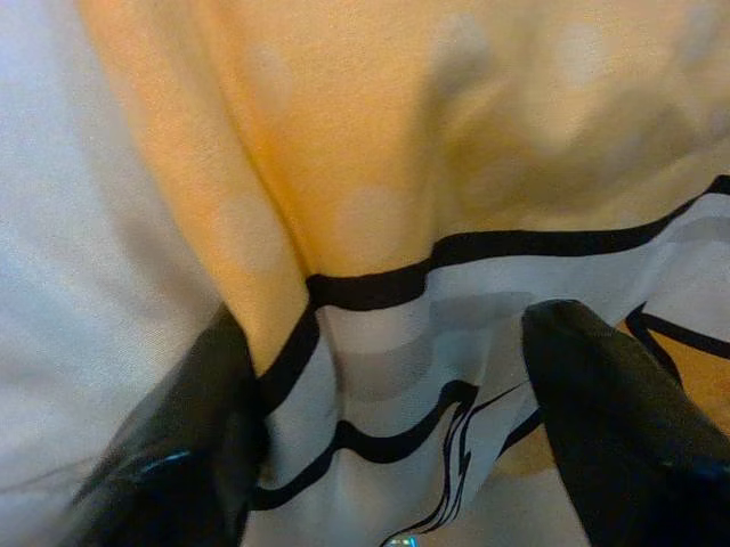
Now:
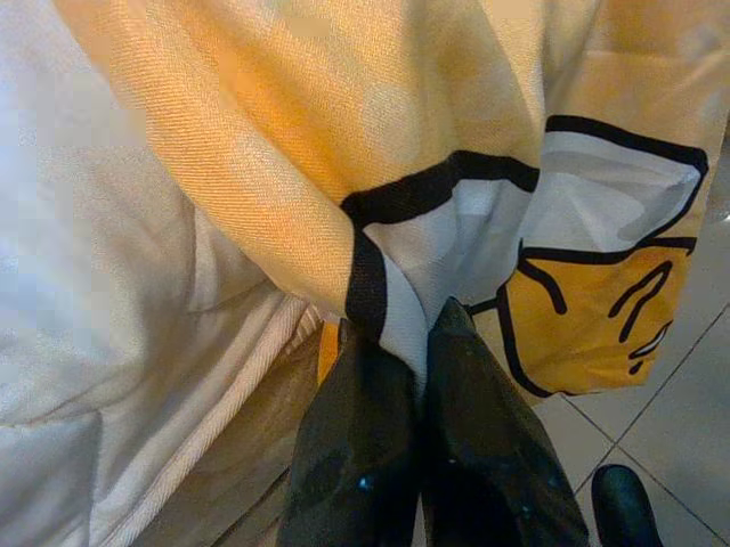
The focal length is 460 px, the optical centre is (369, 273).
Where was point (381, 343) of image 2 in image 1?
moved
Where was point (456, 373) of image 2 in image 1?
on the gripper
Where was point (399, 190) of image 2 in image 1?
moved
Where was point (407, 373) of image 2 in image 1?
on the gripper
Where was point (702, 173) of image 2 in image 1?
out of view
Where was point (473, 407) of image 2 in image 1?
on the gripper
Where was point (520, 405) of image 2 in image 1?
on the gripper
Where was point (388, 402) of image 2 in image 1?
on the gripper
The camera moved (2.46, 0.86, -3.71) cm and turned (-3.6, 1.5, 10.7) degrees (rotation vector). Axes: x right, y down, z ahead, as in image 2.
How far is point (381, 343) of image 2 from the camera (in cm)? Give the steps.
Match in image 1: it moved, so can't triangulate
Depth ≈ 6.8 cm
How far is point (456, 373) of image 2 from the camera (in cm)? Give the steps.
Match in image 1: it moves with the camera, so can't triangulate
Depth ≈ 6.6 cm
